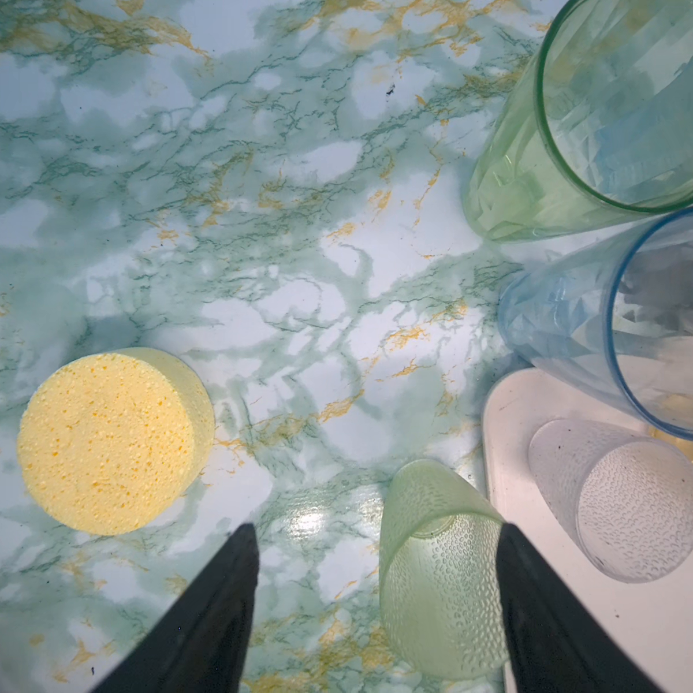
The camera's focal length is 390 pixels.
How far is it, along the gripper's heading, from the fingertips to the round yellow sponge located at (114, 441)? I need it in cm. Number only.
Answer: 11.9
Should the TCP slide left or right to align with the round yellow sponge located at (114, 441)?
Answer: left
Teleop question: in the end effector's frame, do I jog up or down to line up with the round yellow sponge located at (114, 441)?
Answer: down
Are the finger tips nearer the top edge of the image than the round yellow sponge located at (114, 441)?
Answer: no
